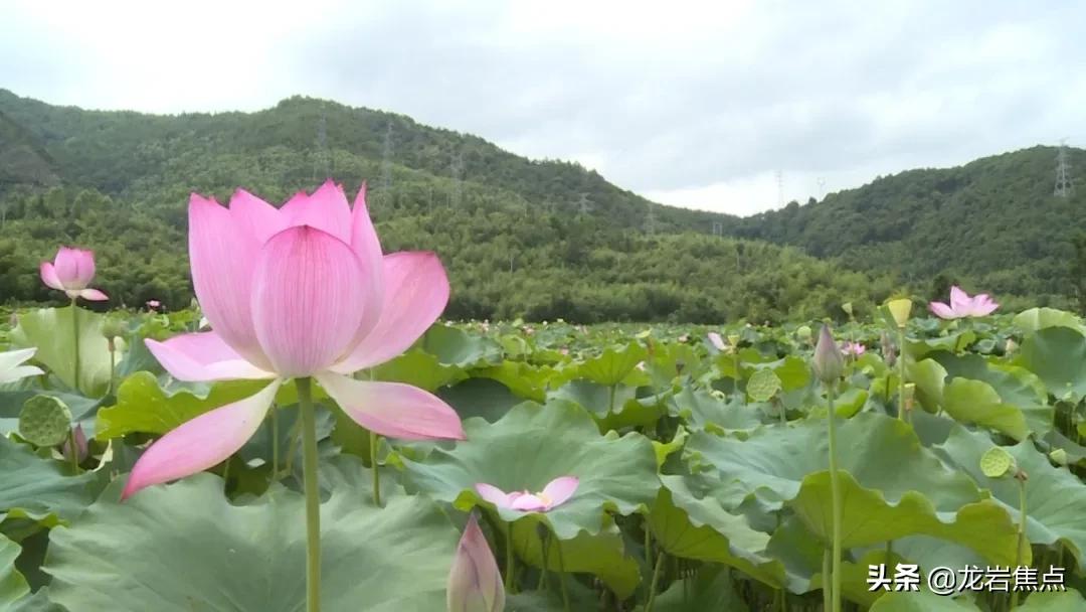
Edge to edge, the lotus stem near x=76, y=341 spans 0.01 m.
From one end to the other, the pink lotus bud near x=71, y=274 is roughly 0.18 m.
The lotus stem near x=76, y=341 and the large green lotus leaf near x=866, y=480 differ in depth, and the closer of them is the large green lotus leaf.
